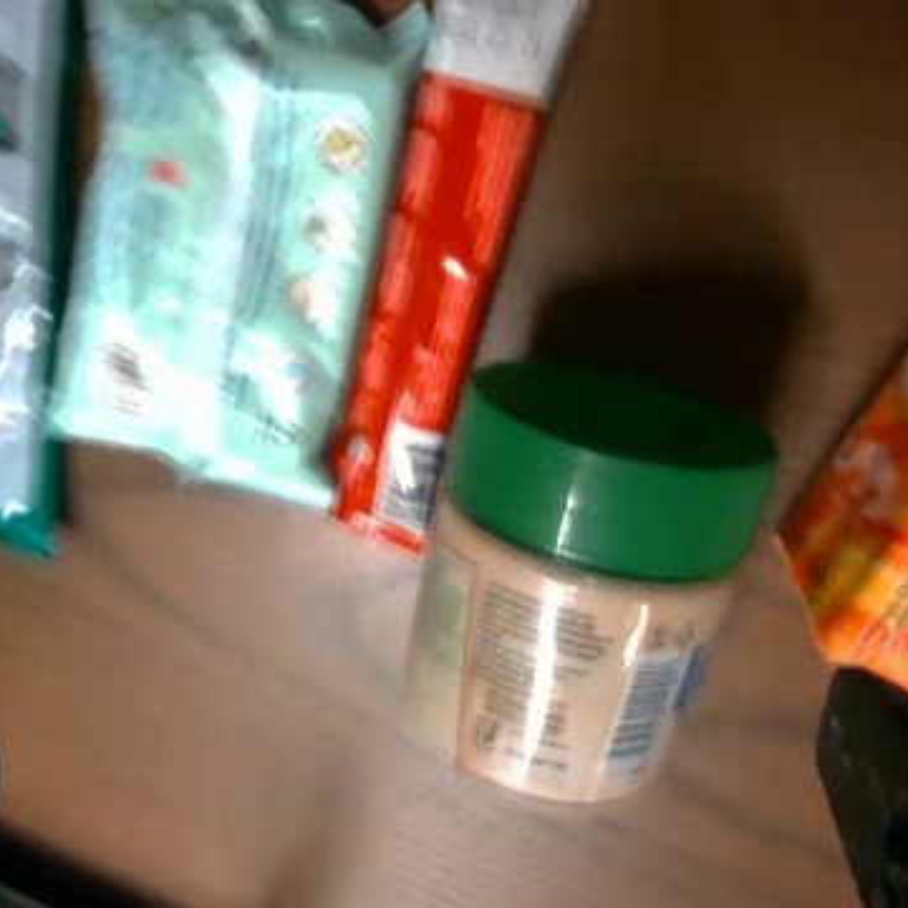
<question>Would a leftward swipe starting at the green lid, as seen by the camera, head toward the package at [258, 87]?</question>
<answer>yes</answer>
<question>Suppose a light puff of air blows the green lid slightly toward the camera's left. Do the green lid and the package end up closer together or further apart?</question>
<answer>closer together</answer>
<question>If pixel rows were numbered from the bottom of the photo upward, which of the green lid or the package would sit on a lower-numbered row?</question>
<answer>the green lid</answer>
